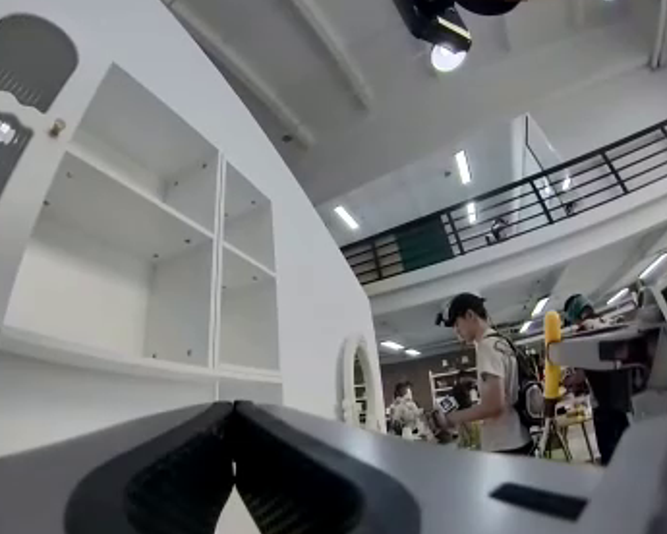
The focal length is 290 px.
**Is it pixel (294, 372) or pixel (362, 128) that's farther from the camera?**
Pixel (362, 128)

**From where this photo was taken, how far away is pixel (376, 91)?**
Roughly 4.98 m

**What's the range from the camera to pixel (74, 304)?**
Roughly 0.46 m

